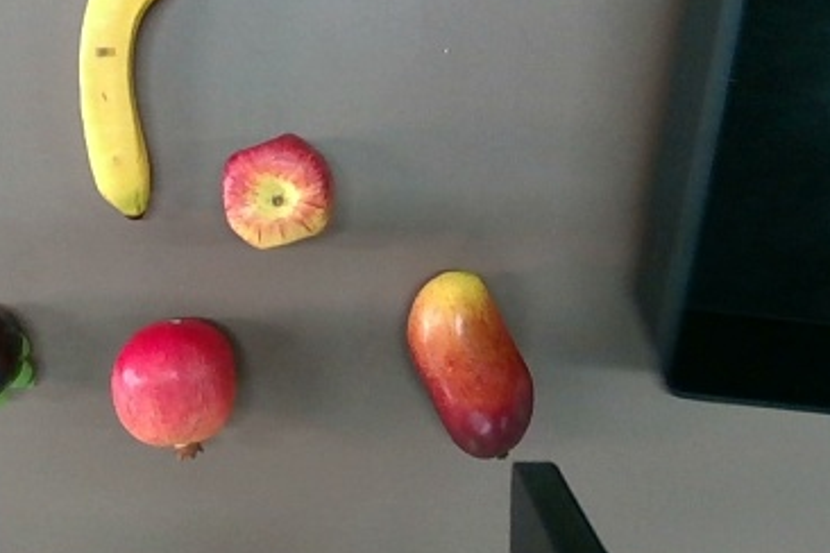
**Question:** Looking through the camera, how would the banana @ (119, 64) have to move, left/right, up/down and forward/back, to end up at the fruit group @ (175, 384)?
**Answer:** Right: 3.4 centimeters; down: 19.0 centimeters; back: 0.3 centimeters

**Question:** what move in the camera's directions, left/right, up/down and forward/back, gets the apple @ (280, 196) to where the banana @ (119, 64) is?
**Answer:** Left: 9.7 centimeters; up: 7.8 centimeters; forward: 1.7 centimeters

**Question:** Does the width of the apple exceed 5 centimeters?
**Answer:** Yep

